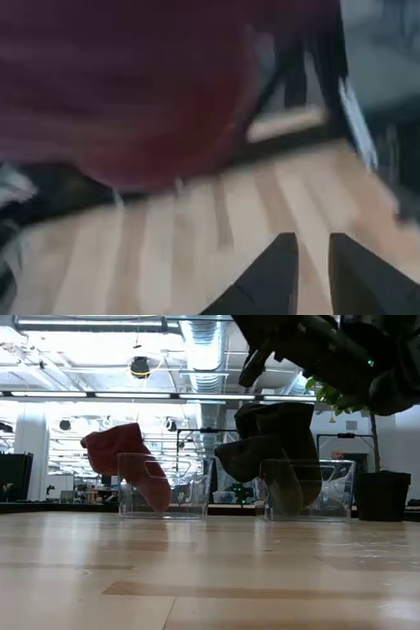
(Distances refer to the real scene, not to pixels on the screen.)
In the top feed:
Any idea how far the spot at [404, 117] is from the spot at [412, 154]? 3.2 inches
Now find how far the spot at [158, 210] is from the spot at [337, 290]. 24.5 inches
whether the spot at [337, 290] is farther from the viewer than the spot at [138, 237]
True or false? false
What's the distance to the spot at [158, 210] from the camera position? 27.5 inches
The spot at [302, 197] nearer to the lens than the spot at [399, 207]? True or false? false
